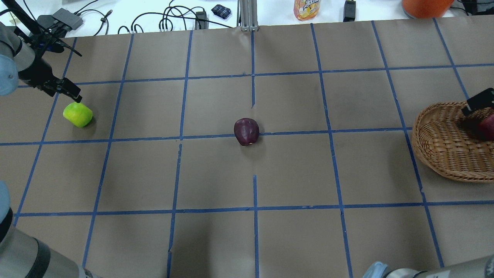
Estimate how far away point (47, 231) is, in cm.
79.7
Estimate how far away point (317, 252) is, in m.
0.731
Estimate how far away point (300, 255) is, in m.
0.727
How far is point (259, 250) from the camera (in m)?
0.737
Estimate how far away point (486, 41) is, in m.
0.990
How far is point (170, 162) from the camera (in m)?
0.862
